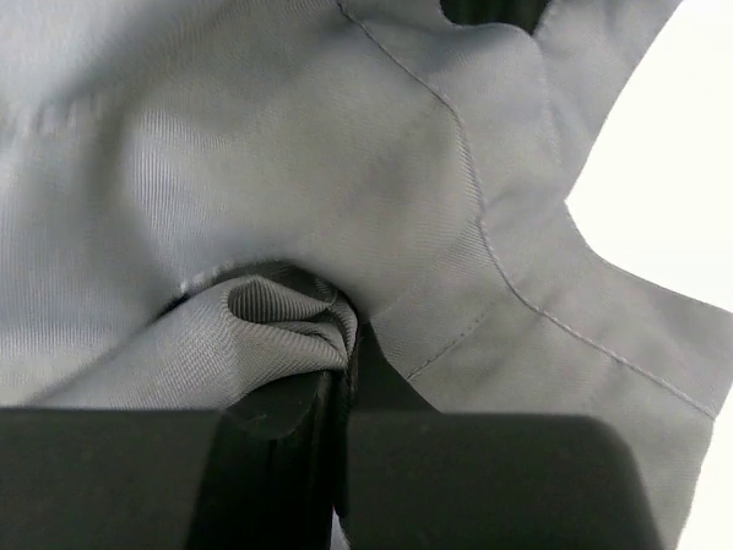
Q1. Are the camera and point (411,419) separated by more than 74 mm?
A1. no

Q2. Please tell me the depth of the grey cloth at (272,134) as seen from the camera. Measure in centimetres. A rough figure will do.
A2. 12 cm

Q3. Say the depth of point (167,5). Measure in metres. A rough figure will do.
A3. 0.11 m

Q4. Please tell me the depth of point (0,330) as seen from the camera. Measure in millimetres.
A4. 119 mm

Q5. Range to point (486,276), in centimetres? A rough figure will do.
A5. 17 cm

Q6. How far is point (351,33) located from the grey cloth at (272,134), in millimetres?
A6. 38 mm

